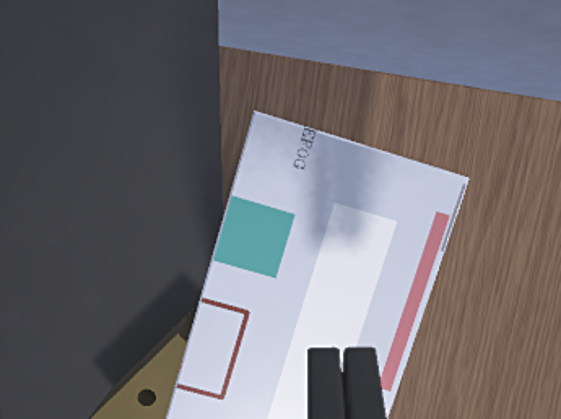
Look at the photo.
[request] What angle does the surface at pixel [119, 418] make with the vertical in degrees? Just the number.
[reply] 90
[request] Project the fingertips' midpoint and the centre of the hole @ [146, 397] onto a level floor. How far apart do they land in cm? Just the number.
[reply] 18
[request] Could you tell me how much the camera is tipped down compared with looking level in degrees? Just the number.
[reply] 84
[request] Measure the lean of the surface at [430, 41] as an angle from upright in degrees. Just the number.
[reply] 0
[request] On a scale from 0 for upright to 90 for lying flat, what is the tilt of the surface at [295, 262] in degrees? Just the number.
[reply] 90
